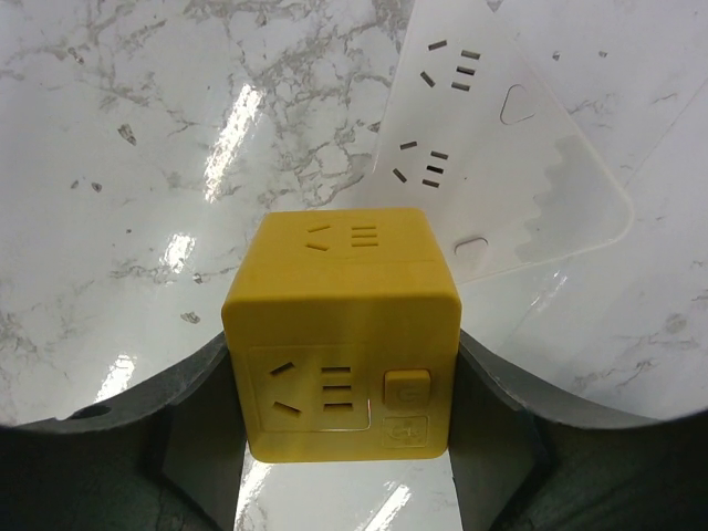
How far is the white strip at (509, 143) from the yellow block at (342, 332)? 12.6 cm
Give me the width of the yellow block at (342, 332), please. 5.9 cm
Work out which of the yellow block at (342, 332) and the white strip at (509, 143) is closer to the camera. the yellow block
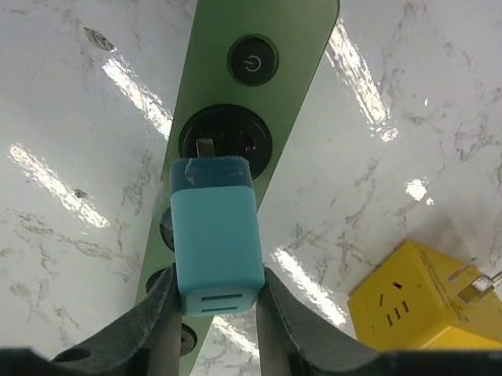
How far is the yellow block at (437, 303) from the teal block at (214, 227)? 13.0 cm
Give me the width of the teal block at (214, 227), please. 2.7 cm
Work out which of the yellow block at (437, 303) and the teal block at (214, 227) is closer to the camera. the teal block
